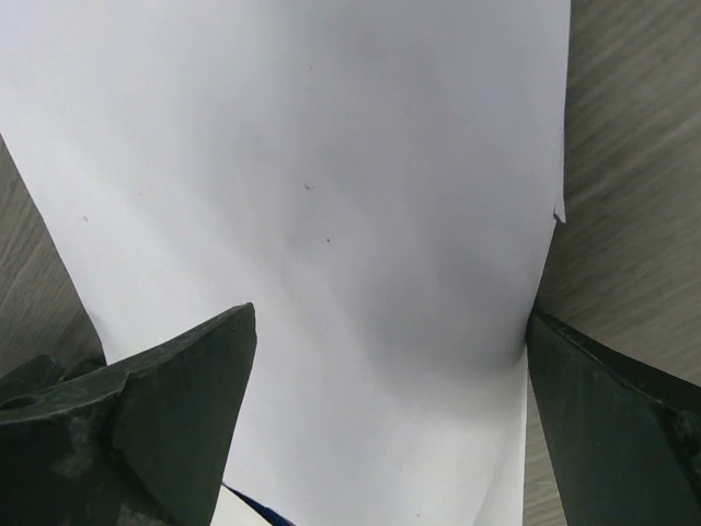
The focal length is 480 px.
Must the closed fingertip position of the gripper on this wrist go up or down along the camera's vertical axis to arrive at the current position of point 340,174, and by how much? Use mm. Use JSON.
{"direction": "up", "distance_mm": 45}

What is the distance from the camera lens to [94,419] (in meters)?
0.075

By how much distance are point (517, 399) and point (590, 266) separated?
0.056 metres

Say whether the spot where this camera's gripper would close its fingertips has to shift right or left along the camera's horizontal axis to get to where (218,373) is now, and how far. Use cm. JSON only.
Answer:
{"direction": "left", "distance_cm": 4.5}

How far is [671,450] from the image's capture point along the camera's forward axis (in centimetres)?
6.6

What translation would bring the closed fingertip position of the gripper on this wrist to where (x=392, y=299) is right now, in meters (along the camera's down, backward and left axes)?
(-0.005, -0.014, -0.003)

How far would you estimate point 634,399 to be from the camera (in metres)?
0.077

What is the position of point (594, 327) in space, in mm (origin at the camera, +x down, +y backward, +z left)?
(20, -140, -76)

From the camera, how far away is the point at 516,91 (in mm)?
121

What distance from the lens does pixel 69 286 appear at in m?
0.235

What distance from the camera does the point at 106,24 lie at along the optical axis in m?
0.164

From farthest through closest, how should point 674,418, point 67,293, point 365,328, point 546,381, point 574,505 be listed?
point 67,293 > point 365,328 > point 546,381 > point 574,505 > point 674,418

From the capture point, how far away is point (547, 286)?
0.141 meters

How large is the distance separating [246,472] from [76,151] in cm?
16.5

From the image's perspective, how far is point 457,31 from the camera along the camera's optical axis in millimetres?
121

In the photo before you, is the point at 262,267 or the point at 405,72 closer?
the point at 405,72

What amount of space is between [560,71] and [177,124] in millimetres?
125

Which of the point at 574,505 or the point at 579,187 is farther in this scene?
the point at 579,187

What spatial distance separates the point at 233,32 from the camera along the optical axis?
0.483ft

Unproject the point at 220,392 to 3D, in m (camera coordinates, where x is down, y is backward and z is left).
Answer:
(0.033, -0.125, 0.033)

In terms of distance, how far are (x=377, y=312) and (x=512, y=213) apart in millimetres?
59

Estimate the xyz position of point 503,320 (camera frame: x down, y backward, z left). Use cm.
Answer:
(1.9, -15.1, -5.0)

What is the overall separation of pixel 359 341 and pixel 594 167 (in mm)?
100

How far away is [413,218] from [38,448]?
0.109 meters

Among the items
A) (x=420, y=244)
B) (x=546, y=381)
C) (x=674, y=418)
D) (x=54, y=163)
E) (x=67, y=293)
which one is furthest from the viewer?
(x=67, y=293)

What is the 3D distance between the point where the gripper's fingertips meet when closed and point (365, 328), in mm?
26

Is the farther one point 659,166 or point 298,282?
point 298,282
